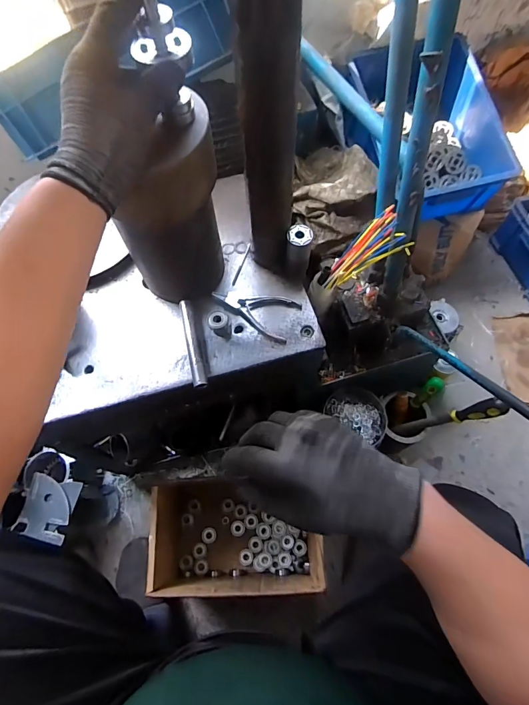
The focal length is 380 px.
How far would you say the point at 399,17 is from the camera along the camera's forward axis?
0.40 m

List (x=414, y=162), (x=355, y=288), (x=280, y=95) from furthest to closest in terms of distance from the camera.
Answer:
(x=355, y=288) → (x=414, y=162) → (x=280, y=95)

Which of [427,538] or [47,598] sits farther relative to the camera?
[47,598]

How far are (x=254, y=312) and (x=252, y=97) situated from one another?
0.28 m

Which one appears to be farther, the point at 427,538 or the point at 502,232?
the point at 502,232

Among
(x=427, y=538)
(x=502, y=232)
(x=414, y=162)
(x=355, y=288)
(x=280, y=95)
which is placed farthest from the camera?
(x=502, y=232)

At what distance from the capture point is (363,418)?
0.78 metres

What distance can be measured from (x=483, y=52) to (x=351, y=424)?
3.658 ft

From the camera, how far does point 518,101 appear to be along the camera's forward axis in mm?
1168

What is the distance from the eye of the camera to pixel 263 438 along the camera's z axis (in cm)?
34.0

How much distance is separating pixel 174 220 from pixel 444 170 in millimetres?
803

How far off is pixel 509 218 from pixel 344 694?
1.21 m

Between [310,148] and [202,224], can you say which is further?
[310,148]

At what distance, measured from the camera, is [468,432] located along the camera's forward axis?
3.062 feet

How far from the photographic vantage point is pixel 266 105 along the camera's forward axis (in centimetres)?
39.7

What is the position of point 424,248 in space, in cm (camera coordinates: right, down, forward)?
(42.9, -27.9, 102.0)

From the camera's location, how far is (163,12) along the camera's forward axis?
1.038 feet

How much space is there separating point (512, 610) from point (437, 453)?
657mm

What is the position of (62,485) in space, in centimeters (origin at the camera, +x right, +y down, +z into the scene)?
(-40.4, 26.5, 76.2)

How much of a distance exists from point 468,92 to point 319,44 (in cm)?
37.8

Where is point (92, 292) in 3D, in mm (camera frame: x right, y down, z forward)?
(-274, -96, 609)

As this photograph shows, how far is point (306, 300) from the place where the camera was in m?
0.59

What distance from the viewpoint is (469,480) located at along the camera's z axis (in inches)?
35.76
